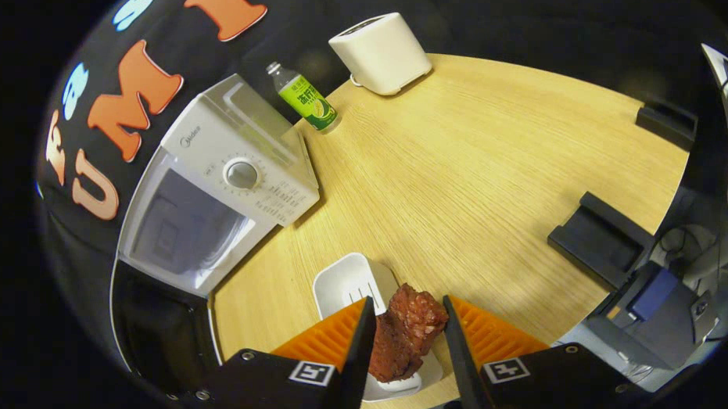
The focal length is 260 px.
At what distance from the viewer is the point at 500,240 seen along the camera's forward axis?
195mm

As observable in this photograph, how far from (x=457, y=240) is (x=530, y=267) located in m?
0.077

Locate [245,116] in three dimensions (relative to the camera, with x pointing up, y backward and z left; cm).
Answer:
(13.0, -29.5, 16.8)

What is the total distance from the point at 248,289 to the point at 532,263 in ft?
1.432

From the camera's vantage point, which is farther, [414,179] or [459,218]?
[414,179]

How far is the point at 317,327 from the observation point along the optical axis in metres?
0.112

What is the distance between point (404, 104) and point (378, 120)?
59mm

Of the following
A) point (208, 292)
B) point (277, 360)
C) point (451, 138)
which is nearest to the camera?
point (277, 360)

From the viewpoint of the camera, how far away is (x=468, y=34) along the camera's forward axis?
1.932ft

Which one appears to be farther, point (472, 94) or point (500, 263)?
point (472, 94)

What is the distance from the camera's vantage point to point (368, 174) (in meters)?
0.358

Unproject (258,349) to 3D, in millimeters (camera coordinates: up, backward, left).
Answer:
(-257, -305, 178)

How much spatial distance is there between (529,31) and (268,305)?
95.3 centimetres

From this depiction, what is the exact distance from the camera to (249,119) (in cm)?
30.4

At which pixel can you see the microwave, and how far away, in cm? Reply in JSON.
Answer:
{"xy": [214, 184], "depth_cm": 29.5}

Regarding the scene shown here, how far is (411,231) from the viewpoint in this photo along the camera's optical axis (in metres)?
0.261

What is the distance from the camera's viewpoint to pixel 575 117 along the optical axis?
0.194 meters

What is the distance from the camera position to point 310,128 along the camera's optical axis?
59.9cm
